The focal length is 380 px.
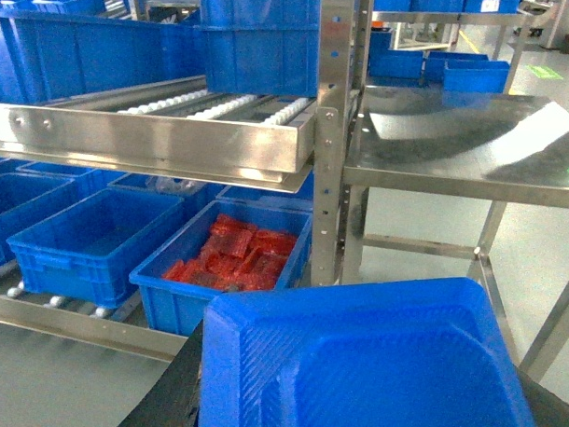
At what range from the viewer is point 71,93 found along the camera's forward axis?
30.17 inches

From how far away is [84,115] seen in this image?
61.7 cm

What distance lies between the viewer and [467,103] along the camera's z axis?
1.081 m

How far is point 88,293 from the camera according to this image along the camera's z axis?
3.240 ft

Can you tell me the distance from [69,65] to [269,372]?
87.1cm

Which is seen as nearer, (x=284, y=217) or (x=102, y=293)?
(x=102, y=293)

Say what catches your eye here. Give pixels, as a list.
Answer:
- empty blue bin [99, 239]

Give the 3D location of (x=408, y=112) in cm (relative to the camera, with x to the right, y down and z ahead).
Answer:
(33.2, -27.2, 101.4)

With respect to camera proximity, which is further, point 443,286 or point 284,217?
point 284,217

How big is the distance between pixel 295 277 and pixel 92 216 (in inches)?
30.56

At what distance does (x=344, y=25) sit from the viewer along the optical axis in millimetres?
565

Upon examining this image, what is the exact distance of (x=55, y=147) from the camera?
0.668 meters

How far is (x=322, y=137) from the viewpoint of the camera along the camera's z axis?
66.1cm

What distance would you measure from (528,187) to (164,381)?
757 mm

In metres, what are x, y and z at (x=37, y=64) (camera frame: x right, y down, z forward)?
(-0.446, -0.270, 0.690)

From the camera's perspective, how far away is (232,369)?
6.8cm

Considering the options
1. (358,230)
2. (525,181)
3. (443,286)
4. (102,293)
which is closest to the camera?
(443,286)

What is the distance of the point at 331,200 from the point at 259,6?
0.534m
